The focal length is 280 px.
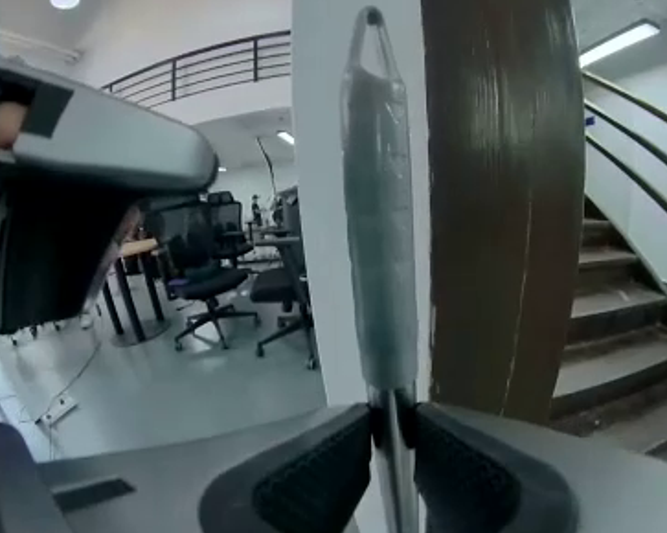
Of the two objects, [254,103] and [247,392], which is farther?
[254,103]

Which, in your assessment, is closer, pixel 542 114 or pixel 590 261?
pixel 542 114

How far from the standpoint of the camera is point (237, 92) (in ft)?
13.671

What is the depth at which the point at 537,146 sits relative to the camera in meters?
0.167

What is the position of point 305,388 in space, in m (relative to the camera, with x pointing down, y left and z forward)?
(0.686, 0.172, 1.513)

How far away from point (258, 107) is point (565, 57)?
489.6cm

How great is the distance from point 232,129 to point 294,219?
11.795ft

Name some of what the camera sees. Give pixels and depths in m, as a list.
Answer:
- staircase (636,326): 0.784 m
- dark wood panel (489,160): 0.178 m

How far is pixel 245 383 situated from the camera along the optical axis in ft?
5.400

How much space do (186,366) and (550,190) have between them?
2260mm

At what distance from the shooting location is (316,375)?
1.590 m

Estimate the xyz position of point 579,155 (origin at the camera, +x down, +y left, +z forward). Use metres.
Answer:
(-0.095, -0.197, 0.162)

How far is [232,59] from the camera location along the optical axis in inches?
163.48

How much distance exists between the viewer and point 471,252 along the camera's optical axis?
0.653 feet

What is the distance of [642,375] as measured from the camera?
0.624m

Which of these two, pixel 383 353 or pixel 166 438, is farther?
pixel 166 438

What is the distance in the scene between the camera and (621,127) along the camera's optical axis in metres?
0.935

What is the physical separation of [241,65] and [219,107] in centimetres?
82.0
